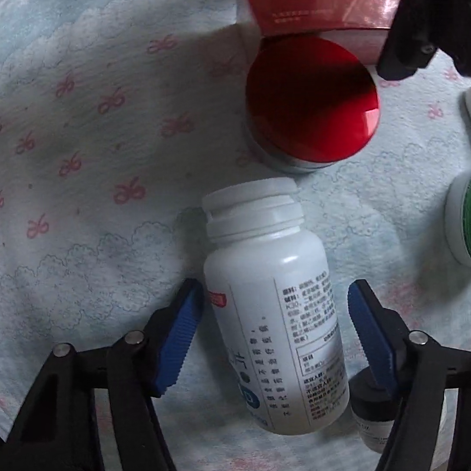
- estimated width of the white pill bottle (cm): 5
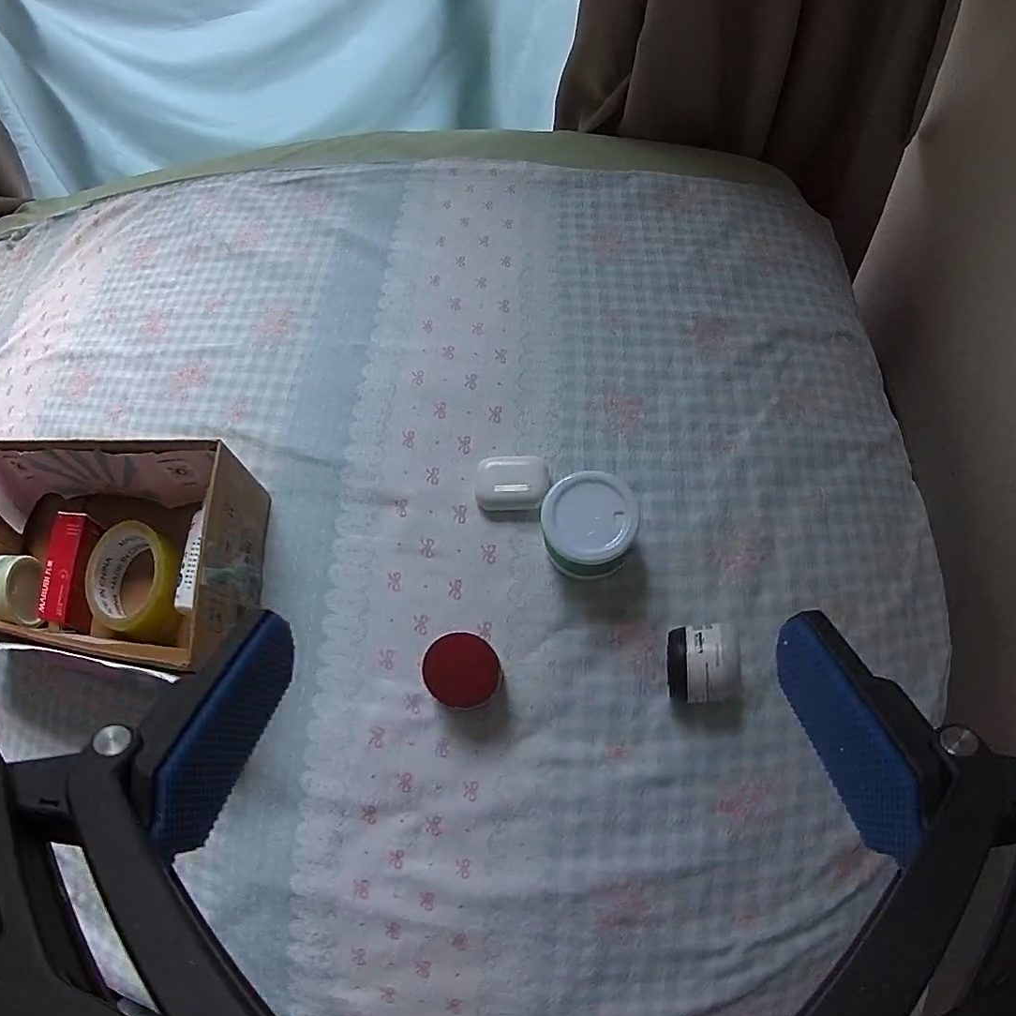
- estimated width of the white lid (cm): 7
